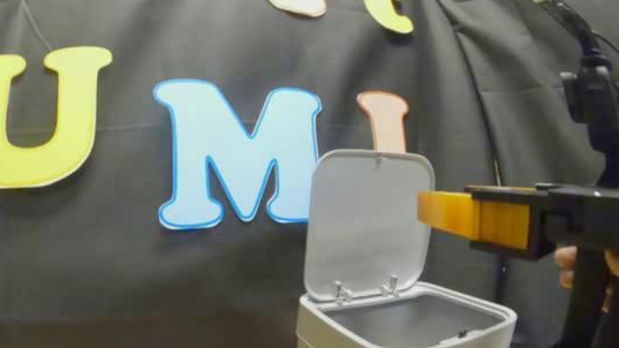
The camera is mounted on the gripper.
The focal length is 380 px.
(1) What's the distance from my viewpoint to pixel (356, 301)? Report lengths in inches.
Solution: Roughly 17.8in.
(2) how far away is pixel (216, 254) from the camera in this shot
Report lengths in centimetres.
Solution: Roughly 64.5cm.
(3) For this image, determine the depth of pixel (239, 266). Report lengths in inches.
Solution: Roughly 26.0in.
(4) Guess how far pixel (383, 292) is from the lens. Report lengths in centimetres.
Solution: Roughly 48.4cm.
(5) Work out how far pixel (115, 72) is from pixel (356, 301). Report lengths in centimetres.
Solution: Roughly 59.7cm.
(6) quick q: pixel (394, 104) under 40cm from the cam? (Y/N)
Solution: N.
